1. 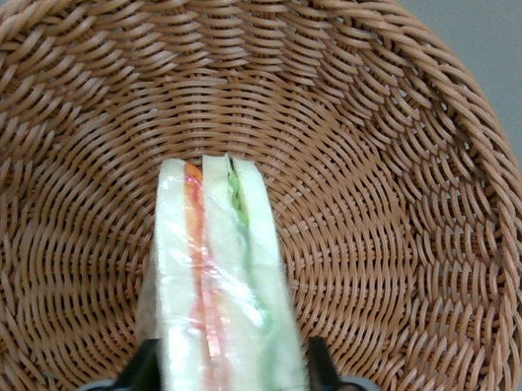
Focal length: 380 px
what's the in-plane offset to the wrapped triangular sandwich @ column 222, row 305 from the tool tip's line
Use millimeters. left: 2, up: 22
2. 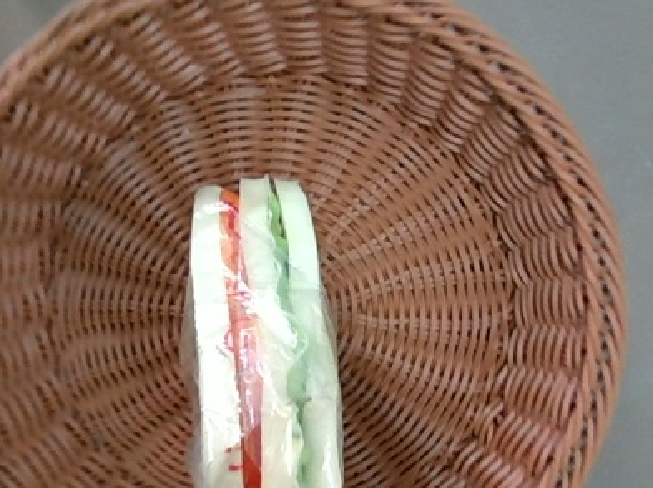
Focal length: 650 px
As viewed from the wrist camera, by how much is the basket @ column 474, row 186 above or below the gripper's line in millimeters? up: 72
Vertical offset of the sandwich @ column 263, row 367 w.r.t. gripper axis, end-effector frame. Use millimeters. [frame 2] up: 16
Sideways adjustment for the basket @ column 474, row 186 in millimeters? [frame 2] right: 70
